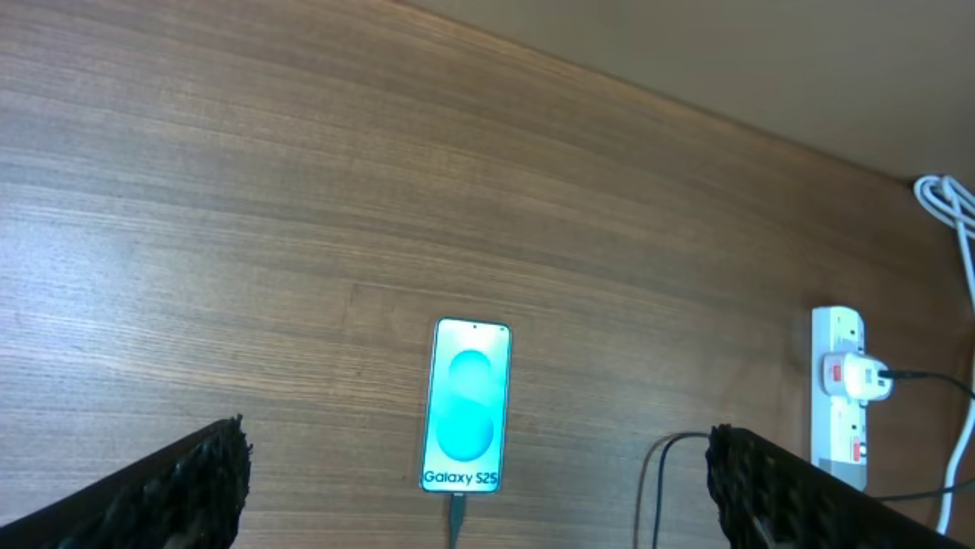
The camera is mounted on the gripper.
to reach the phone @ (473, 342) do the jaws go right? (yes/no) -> No
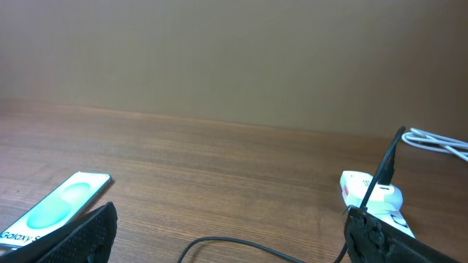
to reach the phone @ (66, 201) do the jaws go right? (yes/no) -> No
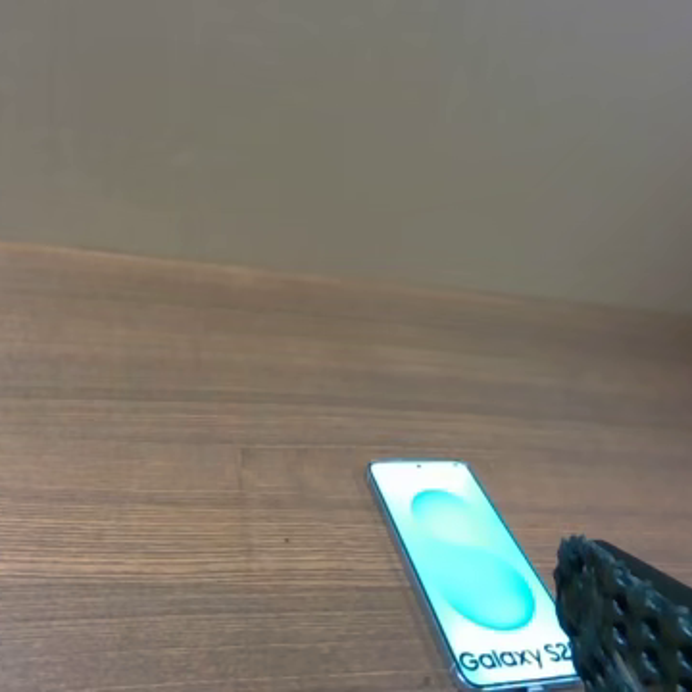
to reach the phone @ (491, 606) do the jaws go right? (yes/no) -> Yes
